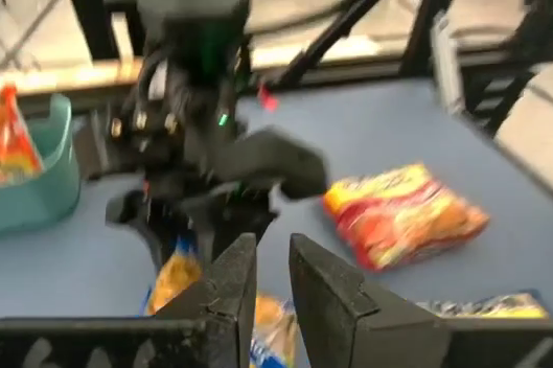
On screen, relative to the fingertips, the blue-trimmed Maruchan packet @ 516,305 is lower.
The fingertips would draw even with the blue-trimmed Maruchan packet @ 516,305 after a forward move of 11.9 centimeters.
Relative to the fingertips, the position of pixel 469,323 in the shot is lower.
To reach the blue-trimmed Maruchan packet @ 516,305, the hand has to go right.
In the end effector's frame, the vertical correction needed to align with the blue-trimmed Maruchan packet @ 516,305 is 12.0 centimeters down.
